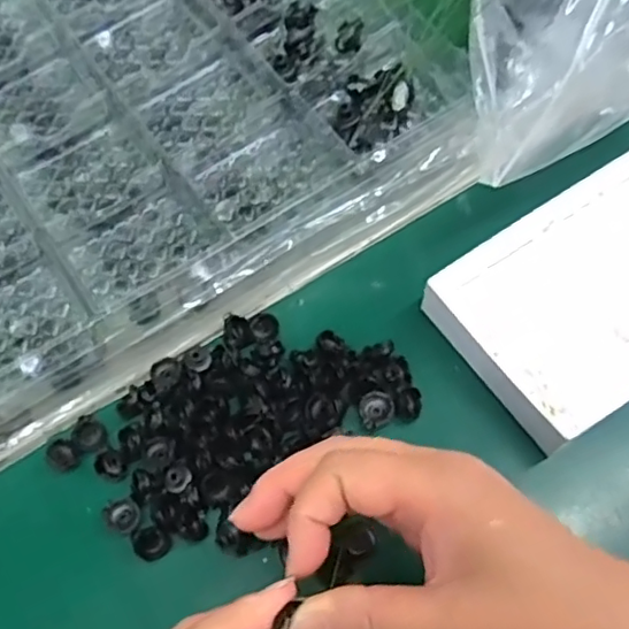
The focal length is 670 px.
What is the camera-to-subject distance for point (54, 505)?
11.88 inches

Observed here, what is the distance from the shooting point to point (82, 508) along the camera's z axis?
0.989 feet

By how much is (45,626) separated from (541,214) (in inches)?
12.43

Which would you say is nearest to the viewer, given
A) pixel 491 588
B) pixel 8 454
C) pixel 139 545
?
pixel 491 588

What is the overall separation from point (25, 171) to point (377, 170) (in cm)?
18.1

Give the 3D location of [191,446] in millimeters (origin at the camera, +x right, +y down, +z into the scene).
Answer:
(-58, 63, 306)

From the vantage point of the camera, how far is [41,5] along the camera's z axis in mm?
411

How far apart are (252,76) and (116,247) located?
0.400ft

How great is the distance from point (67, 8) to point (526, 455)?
36.0cm

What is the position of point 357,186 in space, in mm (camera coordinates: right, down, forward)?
(20, -59, 342)

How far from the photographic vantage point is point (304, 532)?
0.700 ft

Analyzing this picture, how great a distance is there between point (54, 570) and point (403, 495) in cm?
17.9

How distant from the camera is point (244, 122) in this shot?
0.370 meters

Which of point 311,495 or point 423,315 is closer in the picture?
point 311,495

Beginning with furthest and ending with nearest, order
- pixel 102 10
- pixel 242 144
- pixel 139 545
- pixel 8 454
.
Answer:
pixel 102 10 > pixel 242 144 > pixel 8 454 > pixel 139 545

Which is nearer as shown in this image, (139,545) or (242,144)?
(139,545)

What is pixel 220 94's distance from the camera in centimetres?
38.1

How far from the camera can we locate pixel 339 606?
19.9 centimetres

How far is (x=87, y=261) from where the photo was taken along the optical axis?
1.086ft

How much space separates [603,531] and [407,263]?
164 mm

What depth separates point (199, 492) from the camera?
0.291 metres

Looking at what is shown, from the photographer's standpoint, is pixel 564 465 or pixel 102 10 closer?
pixel 564 465

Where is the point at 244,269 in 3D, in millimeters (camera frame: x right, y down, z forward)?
(-33, -19, 323)
